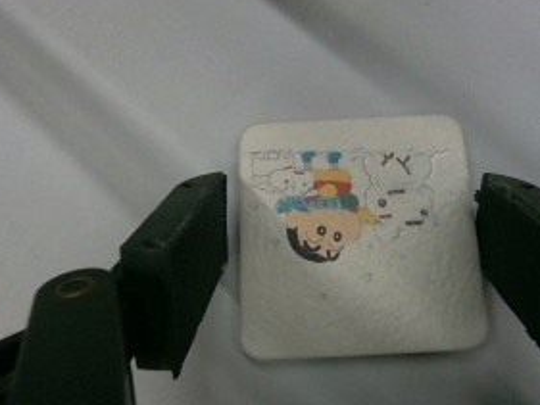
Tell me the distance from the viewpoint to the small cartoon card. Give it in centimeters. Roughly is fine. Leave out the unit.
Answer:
10
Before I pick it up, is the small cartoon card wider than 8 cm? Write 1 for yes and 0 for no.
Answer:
0
